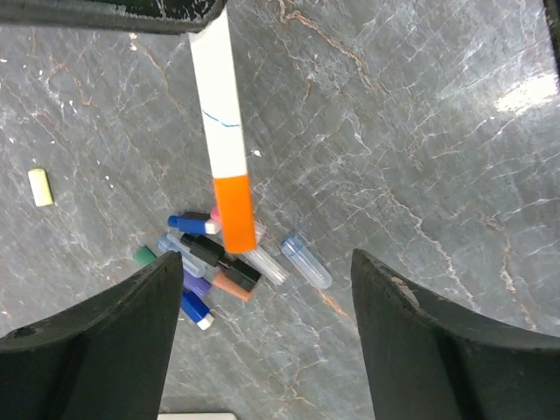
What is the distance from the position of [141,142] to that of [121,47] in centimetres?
6.3

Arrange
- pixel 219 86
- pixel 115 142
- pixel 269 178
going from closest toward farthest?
pixel 219 86 → pixel 269 178 → pixel 115 142

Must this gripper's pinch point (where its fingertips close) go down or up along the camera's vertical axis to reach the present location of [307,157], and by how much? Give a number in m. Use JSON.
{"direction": "up", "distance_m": 0.052}

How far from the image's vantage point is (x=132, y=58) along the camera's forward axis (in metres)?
0.25

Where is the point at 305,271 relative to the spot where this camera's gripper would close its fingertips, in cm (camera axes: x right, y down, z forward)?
(2.3, 2.3, 10.7)

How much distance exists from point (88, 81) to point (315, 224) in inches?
7.46

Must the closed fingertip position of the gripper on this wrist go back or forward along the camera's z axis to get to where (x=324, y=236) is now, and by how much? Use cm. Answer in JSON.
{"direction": "forward", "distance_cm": 10.2}

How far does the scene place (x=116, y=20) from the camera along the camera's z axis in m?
0.10

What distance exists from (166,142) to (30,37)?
0.13m

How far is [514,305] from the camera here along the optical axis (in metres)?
0.23

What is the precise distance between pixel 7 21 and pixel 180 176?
0.19 m

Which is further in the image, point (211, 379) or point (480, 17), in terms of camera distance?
point (211, 379)

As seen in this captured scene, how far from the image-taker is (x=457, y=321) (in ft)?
0.26

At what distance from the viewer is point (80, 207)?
319 mm

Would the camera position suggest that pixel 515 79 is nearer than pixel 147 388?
No

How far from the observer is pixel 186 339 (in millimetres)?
340

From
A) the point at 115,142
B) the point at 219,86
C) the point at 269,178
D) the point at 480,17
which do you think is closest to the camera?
the point at 219,86

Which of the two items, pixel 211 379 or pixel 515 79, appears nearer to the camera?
pixel 515 79

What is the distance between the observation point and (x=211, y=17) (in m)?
0.11

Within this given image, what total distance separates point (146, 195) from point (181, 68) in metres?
0.10

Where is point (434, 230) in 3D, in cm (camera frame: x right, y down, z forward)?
(9.1, 1.2, 22.6)

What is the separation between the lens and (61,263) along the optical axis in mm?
358

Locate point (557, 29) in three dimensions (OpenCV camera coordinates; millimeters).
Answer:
(124, -81, 171)

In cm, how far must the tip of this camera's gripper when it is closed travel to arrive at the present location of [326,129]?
10.5

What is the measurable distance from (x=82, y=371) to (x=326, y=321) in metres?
0.23

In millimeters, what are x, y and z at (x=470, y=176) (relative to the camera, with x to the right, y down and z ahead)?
(104, -18, 207)

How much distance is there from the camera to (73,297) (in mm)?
373
